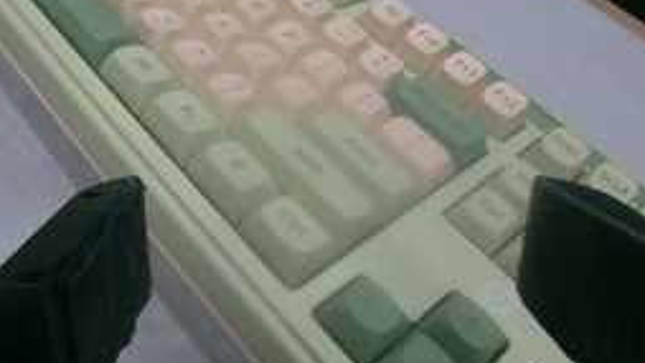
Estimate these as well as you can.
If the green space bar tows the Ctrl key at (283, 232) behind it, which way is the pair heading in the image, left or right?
Left.
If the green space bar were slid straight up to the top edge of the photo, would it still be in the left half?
Yes.
